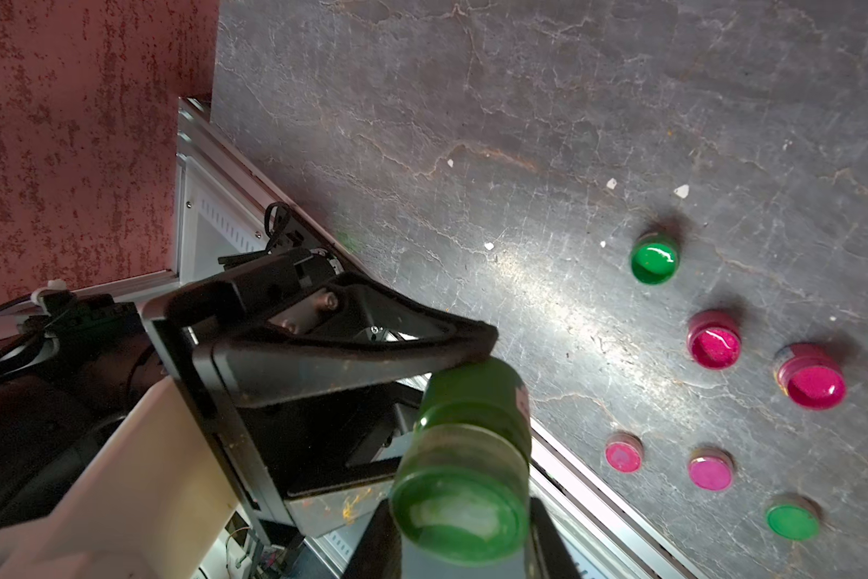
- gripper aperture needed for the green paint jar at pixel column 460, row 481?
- ~1.2 inches
